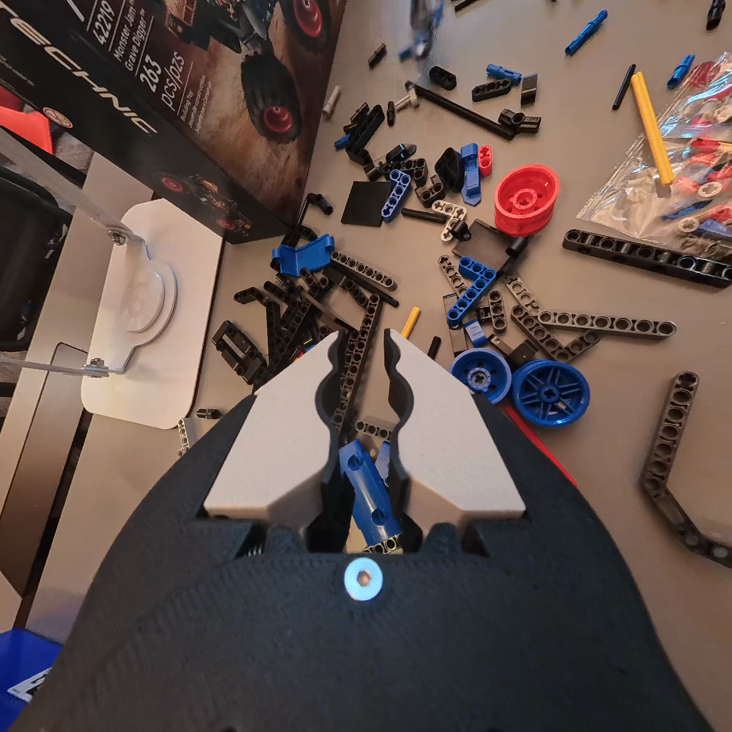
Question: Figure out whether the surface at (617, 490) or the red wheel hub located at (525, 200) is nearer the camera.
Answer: surface at (617, 490)

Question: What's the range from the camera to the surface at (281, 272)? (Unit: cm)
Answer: 22.7

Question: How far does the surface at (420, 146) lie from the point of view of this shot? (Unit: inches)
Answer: 8.4

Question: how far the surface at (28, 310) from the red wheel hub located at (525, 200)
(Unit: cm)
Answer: 144.3

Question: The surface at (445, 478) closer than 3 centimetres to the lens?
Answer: no

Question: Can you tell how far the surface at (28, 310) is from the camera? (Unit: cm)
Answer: 99.4

